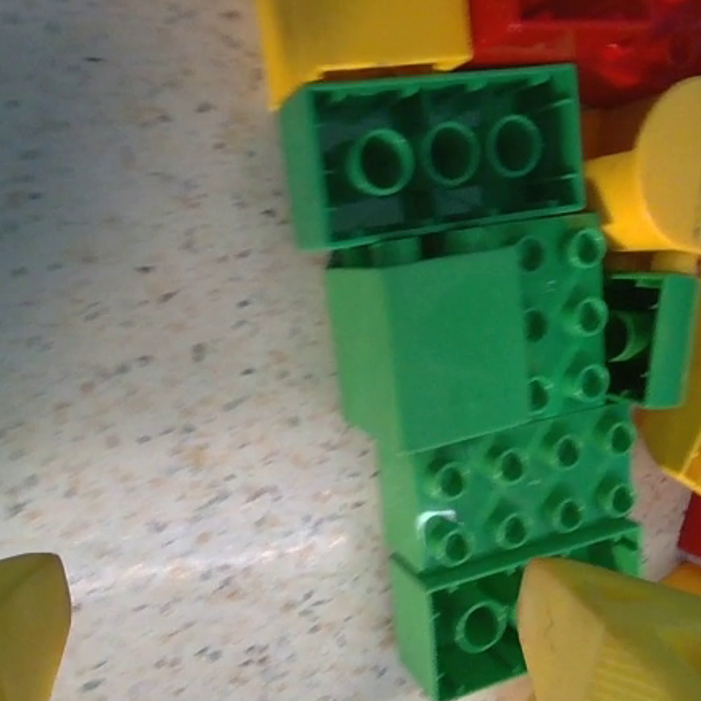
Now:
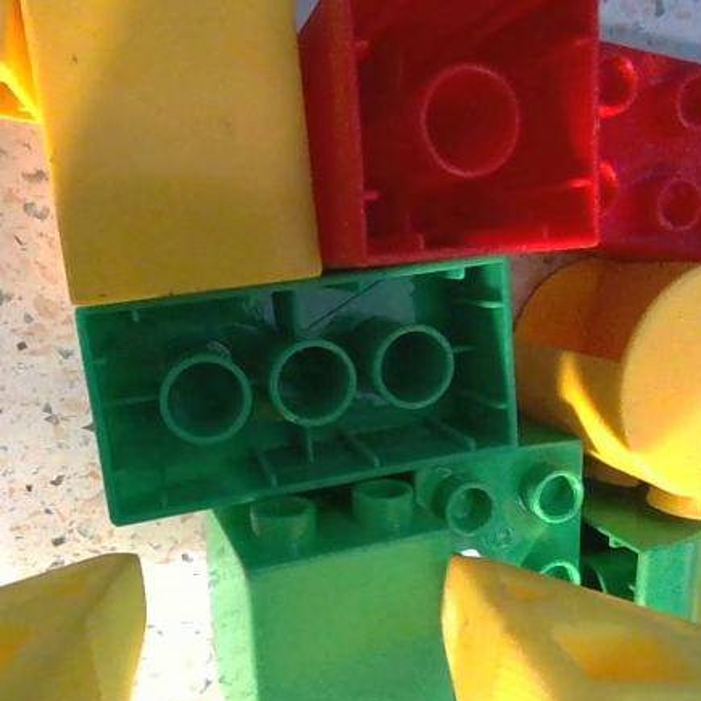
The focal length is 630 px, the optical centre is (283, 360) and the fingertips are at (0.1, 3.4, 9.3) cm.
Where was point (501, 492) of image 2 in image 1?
[548, 247]
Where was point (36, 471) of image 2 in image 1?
[227, 246]
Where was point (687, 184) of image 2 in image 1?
[682, 37]
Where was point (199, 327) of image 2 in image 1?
[368, 119]
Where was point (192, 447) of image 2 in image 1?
[367, 199]
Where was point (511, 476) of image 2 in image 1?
[556, 239]
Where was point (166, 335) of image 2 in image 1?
[346, 125]
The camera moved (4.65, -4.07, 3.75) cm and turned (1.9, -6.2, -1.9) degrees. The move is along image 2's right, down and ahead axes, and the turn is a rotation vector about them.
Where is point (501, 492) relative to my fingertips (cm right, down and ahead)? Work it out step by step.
In image 1: (548, 247)
Lens distortion: small
Corrected for the turn = (548, 247) rotated by (-1.9, 6.2, 1.9) degrees = (634, 273)
Disparity in y = 273 - 492 = -219 px
Pixels from centre = 273 - 360 = -87 px
Depth = (focal length · move down - pixels from centre · move ahead) / disparity = (630 · (-4.07) - (-87) · 3.75) / (-219) = (-2564.1 - (-326.25)) / (-219) = -2237.85 / (-219) = 10.2 cm
Right of the camera = (x - centre x) · depth / focal length = (501 - 283) · 10.2 / 630 = 3.5 cm
Down from the camera = (y - centre y) · depth / focal length = (492 - 360) · 10.2 / 630 = 2.1 cm
Offset = (right, down, depth) - fingertips = (3.5, 2.1, 10.2) - (0.1, 3.4, 9.3) = (3.4, -1.3, 0.9) cm
Between the fingers? maybe
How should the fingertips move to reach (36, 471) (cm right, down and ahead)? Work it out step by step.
In image 1: (227, 246)
Lens distortion: small
Corrected for the turn = (227, 246) rotated by (-1.9, 6.2, 1.9) degrees = (299, 267)
Disparity in x = 299 - 36 = 263 px
Pixels from centre = 299 - 283 = 16 px
Depth = (focal length · move right - pixels from centre · move ahead) / disparity = (630 · 4.65 - 16 · 3.75) / 263 = (2929.5 - 60) / 263 = 2869.5 / 263 = 10.9 cm
Right of the camera = (x - centre x) · depth / focal length = (36 - 283) · 10.9 / 630 = -4.3 cm
Down from the camera = (y - centre y) · depth / focal length = (471 - 360) · 10.9 / 630 = 1.9 cm
Offset = (right, down, depth) - fingertips = (-4.3, 1.9, 10.9) - (0.1, 3.4, 9.3) = (-4.4, -1.5, 1.6) cm
Between the fingers? no
